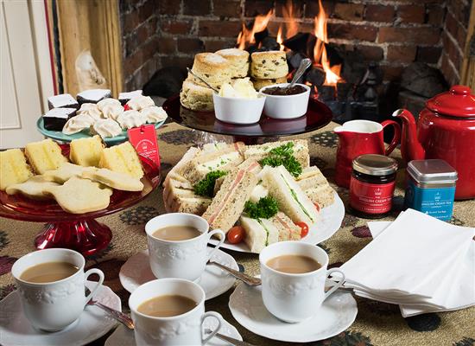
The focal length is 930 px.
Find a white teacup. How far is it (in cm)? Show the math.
Location: (53, 293)
Opposite edges: (45, 329), (63, 248)
Apparent size = sqrt((63 - 45)^2 + (329 - 248)^2) = 83 px
Physical size ≈ 10.5 cm
Distance = focal length * physical size / apparent size = 930 * 10.5 / 83 = 117.7 cm
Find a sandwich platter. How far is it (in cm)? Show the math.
Location: (255, 188)
Opposite edges: (167, 177), (343, 210)
Apparent size = sqrt((343 - 167)^2 + (210 - 177)^2) = 179 px
Physical size ≈ 28.3 cm
Distance = focal length * physical size / apparent size = 930 * 28.3 / 179 = 147.0 cm
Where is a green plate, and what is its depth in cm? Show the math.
Location: (83, 134)
Opposite edges: (38, 130), (161, 125)
Apparent size = sqrt((161 - 38)^2 + (130 - 125)^2) = 123 px
Physical size ≈ 20.7 cm
Distance = focal length * physical size / apparent size = 930 * 20.7 / 123 = 156.5 cm
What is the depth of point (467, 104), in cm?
154.6
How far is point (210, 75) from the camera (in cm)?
173.8
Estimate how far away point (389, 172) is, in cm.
149.7
